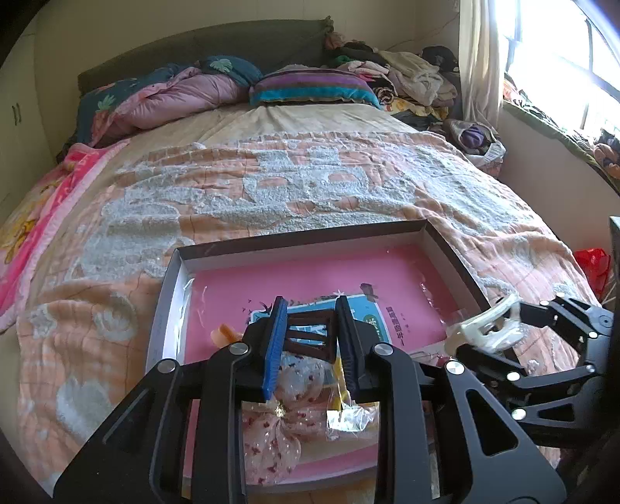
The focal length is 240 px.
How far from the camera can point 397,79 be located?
4.065 ft

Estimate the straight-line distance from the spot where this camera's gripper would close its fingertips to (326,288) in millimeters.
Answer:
111

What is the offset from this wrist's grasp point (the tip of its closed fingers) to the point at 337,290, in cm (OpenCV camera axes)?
(2.9, 0.9, 10.8)

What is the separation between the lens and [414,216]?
332 millimetres

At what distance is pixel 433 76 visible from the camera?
3.974 feet

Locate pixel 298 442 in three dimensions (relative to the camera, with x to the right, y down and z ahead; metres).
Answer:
(-0.007, 0.128, 0.117)

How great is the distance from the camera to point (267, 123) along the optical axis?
2.330 ft

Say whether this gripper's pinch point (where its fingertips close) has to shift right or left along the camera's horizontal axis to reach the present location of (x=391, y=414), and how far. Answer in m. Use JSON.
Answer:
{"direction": "right", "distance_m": 0.022}

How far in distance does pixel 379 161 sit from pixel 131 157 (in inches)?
29.82

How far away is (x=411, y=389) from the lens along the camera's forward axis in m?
0.056

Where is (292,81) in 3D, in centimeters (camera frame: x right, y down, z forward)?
(-7.5, -73.7, 87.6)

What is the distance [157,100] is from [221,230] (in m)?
0.975

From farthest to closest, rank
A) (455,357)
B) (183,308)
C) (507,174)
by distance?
(507,174)
(183,308)
(455,357)

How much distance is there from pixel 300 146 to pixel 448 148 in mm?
437

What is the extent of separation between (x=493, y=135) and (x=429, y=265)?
62.80 inches

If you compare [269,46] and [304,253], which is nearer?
[304,253]

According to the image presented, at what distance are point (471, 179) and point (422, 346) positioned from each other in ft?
1.478

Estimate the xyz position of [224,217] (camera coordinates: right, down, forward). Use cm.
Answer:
(-11.7, -4.1, 31.7)

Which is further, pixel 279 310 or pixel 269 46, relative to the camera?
pixel 269 46

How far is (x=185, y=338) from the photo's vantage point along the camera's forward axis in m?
0.194

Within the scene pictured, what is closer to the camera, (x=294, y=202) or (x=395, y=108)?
(x=294, y=202)

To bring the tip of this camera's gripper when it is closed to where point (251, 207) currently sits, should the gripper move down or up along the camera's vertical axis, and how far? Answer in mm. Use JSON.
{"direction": "up", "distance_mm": 92}

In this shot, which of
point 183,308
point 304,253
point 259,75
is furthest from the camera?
point 259,75

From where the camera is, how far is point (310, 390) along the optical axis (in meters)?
0.148

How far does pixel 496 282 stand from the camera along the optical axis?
9.22 inches

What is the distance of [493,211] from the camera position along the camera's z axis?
35.4 centimetres

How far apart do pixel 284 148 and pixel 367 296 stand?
0.408m
